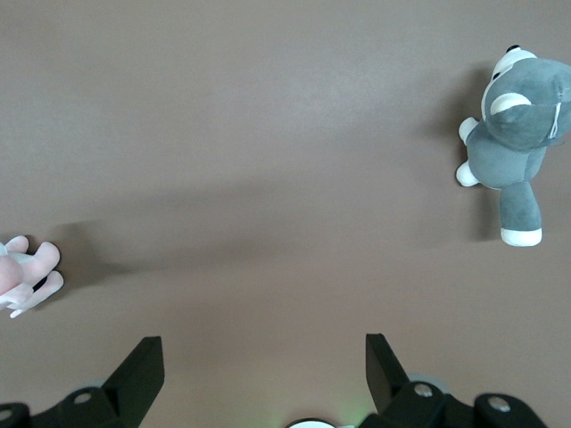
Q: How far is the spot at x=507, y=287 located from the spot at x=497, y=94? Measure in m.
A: 0.371 metres.
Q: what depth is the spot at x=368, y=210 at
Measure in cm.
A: 59.6 centimetres.
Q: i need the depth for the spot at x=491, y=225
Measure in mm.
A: 601 millimetres.
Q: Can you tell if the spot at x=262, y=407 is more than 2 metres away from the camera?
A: No.
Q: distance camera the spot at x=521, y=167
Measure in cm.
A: 48.9 centimetres.
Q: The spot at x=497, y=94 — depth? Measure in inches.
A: 17.1 inches.
